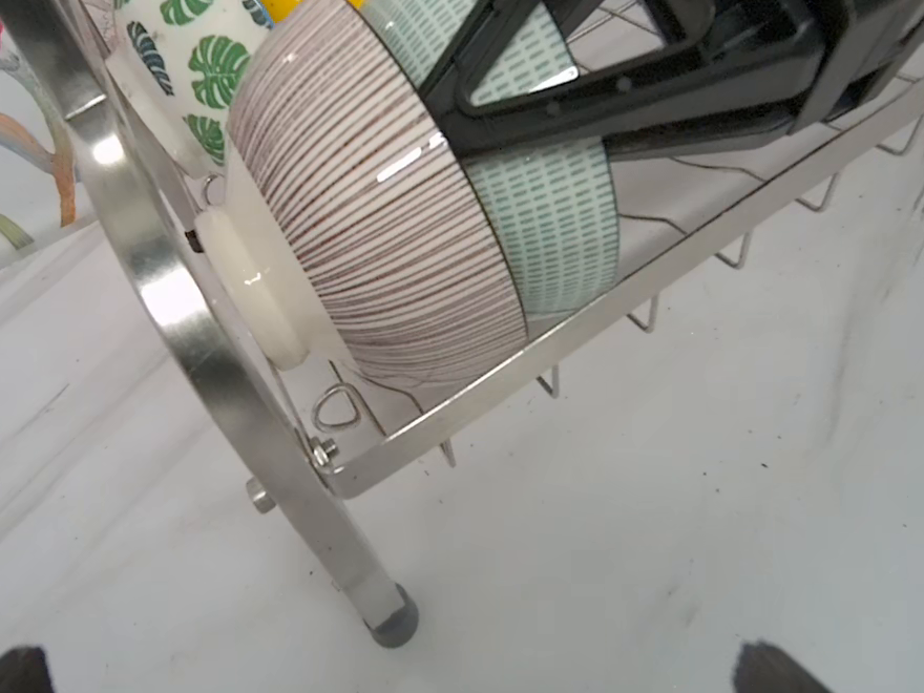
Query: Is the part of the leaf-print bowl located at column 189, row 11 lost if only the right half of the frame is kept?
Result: yes
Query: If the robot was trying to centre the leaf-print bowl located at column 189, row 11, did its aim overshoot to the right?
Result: yes
